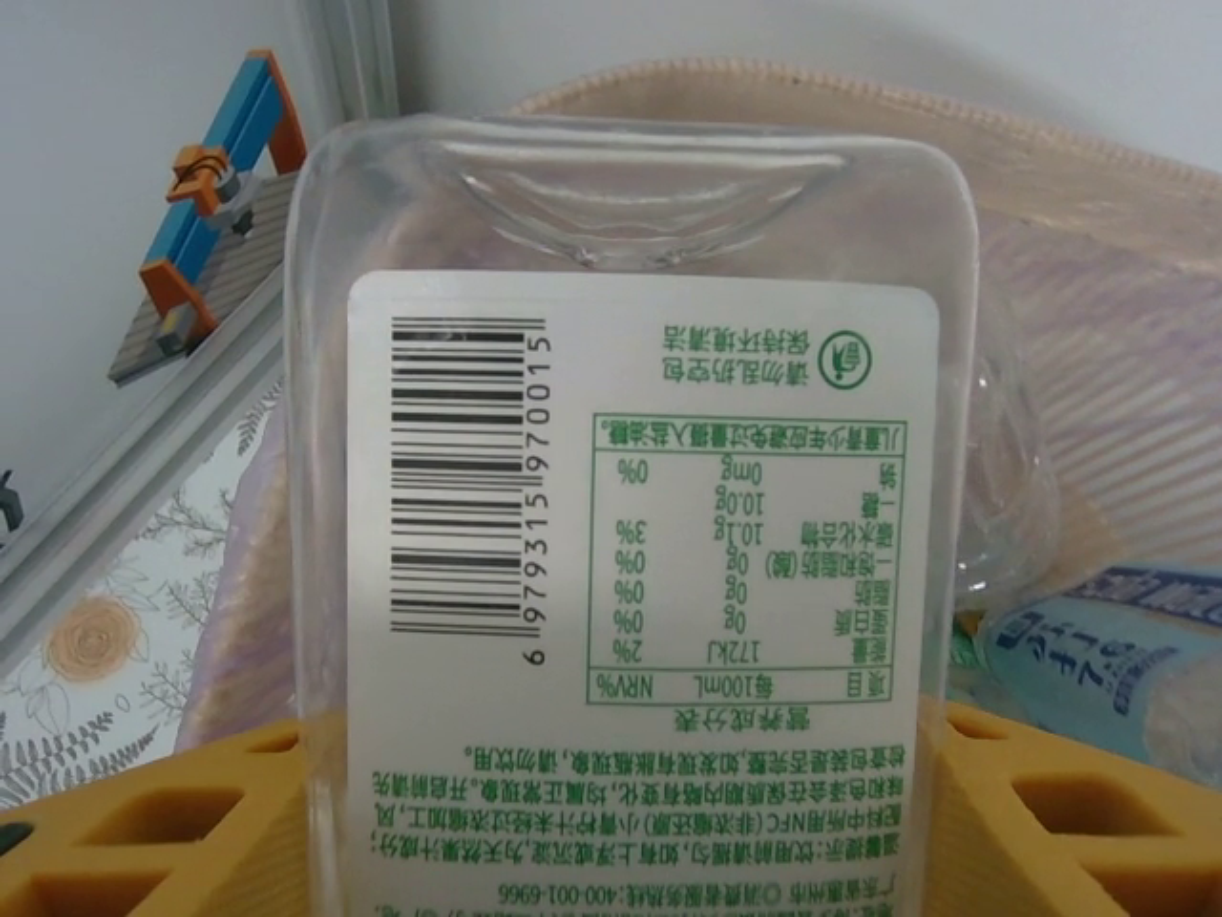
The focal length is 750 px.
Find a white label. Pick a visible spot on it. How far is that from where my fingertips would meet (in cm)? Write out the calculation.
Where the fingertips would meet: pixel (618, 739), depth ~ 9.3 cm
White label: pixel (638, 495), depth ~ 6.5 cm
Forward = object depth - fingertip depth = 6.5 - 9.3 = -2.8 cm
Right of the fingertips ~ 0.1 cm
Down from the fingertips ~ -3.2 cm
Straight-line distance = sqrt(forward**2 + right**2 + down**2) = sqrt((-2.8)**2 + 0.1**2 + (-3.2)**2) = 4.3 cm
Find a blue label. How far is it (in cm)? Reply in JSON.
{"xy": [1083, 660], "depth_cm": 21.4}
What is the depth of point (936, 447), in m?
0.067
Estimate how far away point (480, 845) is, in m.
0.067
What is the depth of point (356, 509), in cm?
6.6
